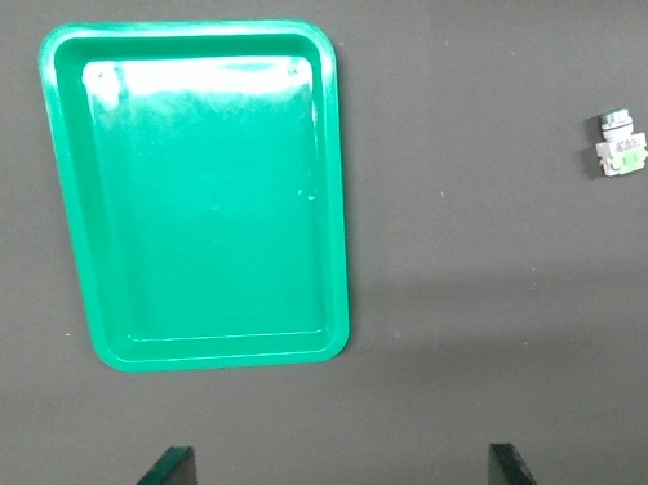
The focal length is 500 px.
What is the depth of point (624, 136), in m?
0.510
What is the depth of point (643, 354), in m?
0.593
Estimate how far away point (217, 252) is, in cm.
52.9
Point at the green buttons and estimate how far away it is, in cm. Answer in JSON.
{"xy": [621, 145], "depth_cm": 51.0}
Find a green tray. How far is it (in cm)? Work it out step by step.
Pixel: (204, 192)
Endpoints: (186, 21), (203, 368)
Span in pixels = sqrt((203 - 186)**2 + (368 - 21)**2) = 347 px
Actual span ~ 33.8 cm
Depth = focal length * actual span / span in pixels = 500 * 33.8 / 347 = 48.7 cm
